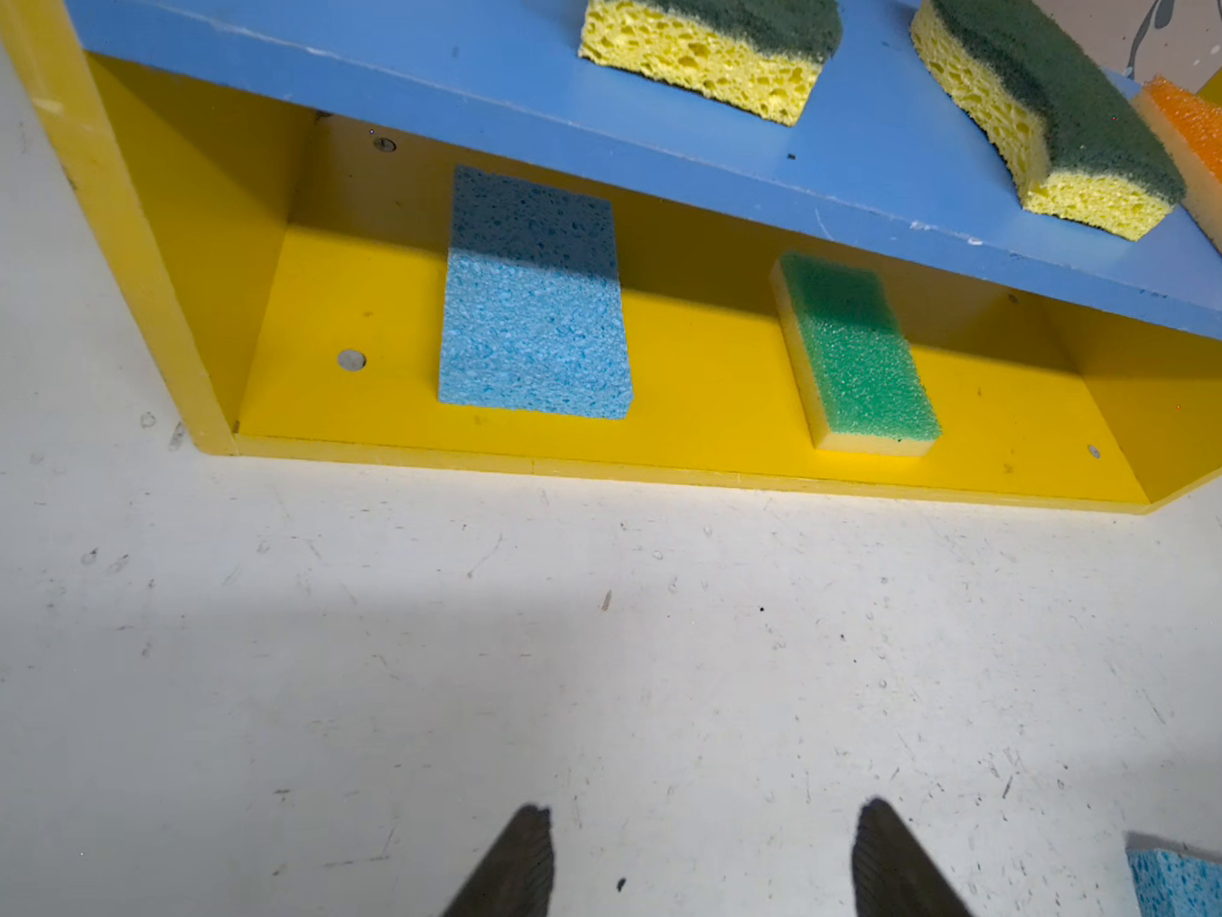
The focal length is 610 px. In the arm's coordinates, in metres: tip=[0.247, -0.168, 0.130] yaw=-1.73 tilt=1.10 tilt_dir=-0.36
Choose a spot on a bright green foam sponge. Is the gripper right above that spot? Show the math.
Bright green foam sponge: pixel (862, 396)
Spot straight below the gripper: (548, 880)
Error right in the picture ≈ 0.125 m
Error up in the picture ≈ 0.192 m
Picture right, in the arm's axes = (cos(yaw), sin(yaw)) = (cos(-1.73), sin(-1.73)) = (-0.159, -0.987)
Picture up, in the arm's axes = (-sin(yaw), cos(yaw)) = (0.987, -0.159)
Move = error right × picture right + error up × picture up = 0.125 × (-0.159, -0.987) + 0.192 × (0.987, -0.159) = (0.170, -0.154) m
Target = tip + move = (0.247, -0.168) + (0.170, -0.154) = (0.417, -0.322) m
Length of the move = √(0.170² + (-0.154)²) = 0.229 m
Lined up (within 0.02 m)? 0.229 ≥ 0.02, so no
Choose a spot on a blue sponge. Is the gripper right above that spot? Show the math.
Blue sponge: pixel (532, 350)
Spot straight below the gripper: (548, 880)
Error right in the picture ≈ -0.034 m
Error up in the picture ≈ 0.172 m
Picture right, in the arm's axes = (cos(yaw), sin(yaw)) = (cos(-1.73), sin(-1.73)) = (-0.159, -0.987)
Picture up, in the arm's axes = (-sin(yaw), cos(yaw)) = (0.987, -0.159)
Move = error right × picture right + error up × picture up = -0.034 × (-0.159, -0.987) + 0.172 × (0.987, -0.159) = (0.175, 0.006) m
Target = tip + move = (0.247, -0.168) + (0.175, 0.006) = (0.422, -0.162) m
Length of the move = √(0.175² + 0.006²) = 0.175 m
Lined up (within 0.02 m)? 0.175 ≥ 0.02, so no
